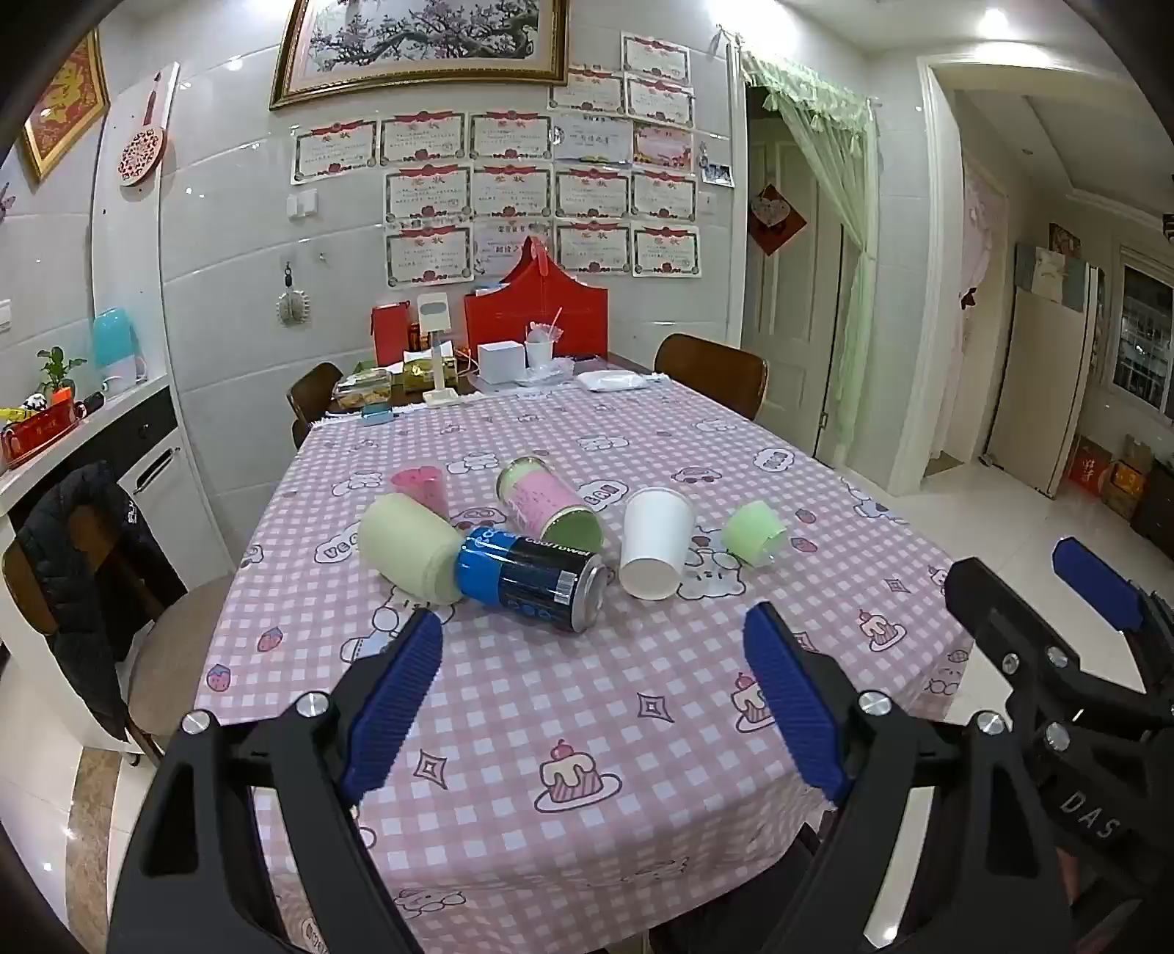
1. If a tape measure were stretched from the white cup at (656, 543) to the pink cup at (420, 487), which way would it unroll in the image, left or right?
left
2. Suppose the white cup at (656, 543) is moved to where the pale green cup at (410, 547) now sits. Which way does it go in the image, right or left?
left
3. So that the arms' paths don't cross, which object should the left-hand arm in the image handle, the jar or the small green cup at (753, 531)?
the jar
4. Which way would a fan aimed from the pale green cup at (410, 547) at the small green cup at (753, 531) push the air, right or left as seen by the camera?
right
